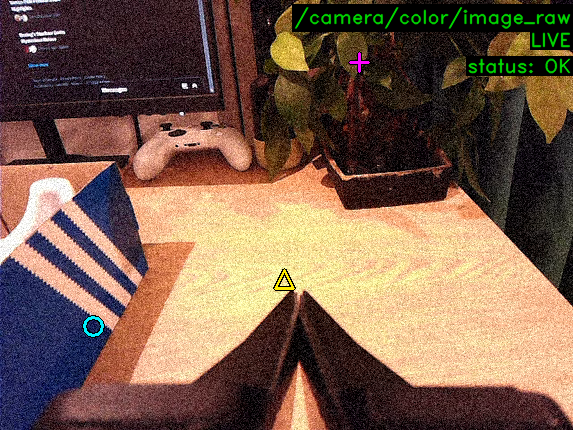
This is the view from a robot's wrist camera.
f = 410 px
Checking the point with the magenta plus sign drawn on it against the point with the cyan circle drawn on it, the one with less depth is the point with the cyan circle drawn on it.
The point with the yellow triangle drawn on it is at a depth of 14.0 inches.
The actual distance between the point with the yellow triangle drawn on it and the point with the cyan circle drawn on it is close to 5.9 inches.
